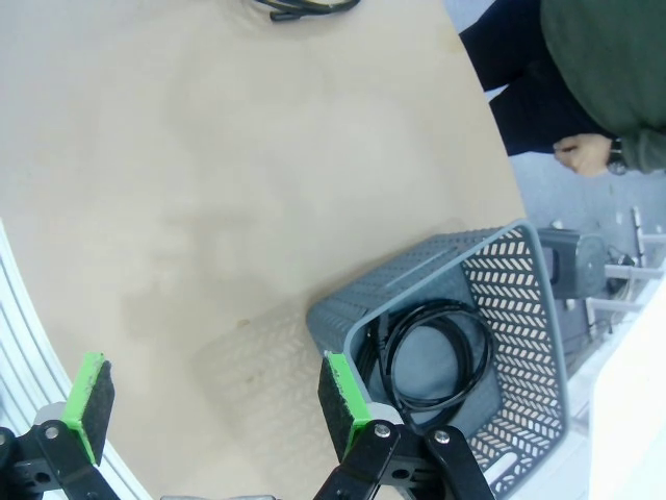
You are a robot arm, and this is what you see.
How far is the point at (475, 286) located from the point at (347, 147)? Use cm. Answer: about 23.2 cm
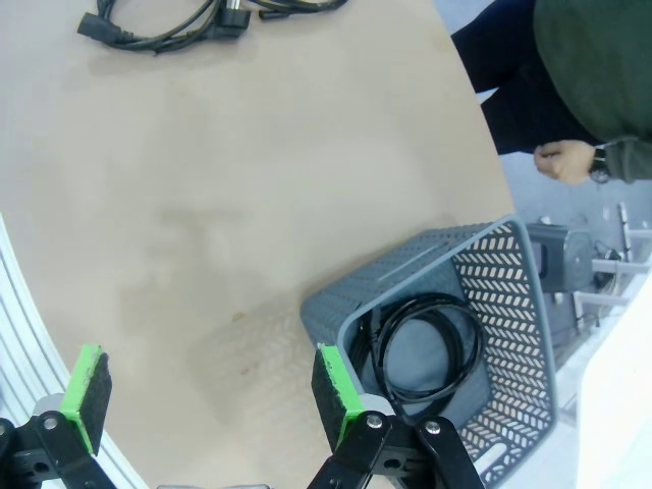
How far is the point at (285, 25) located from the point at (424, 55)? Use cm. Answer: about 18.2 cm
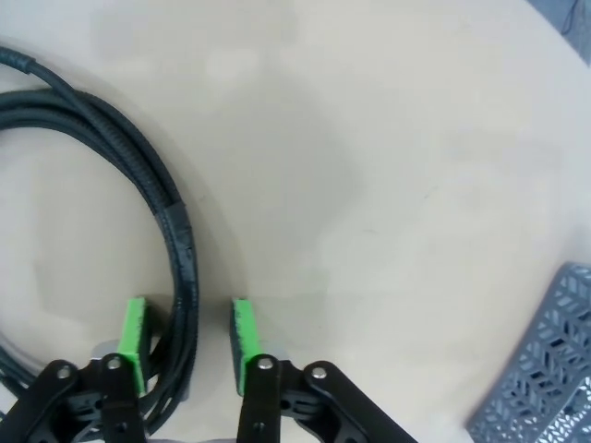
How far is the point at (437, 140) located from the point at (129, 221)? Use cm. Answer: about 13.8 cm
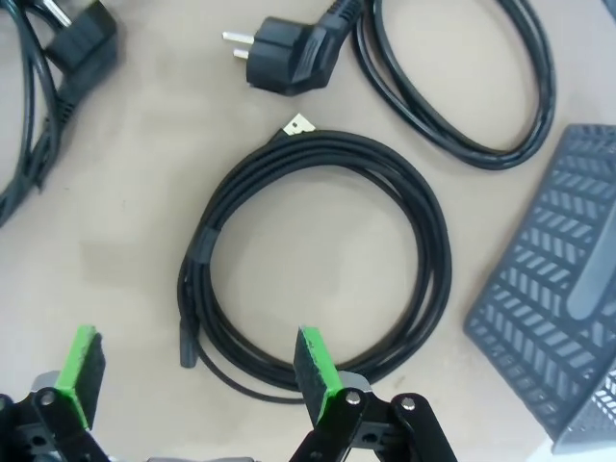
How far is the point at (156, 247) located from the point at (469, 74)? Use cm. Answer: about 21.1 cm
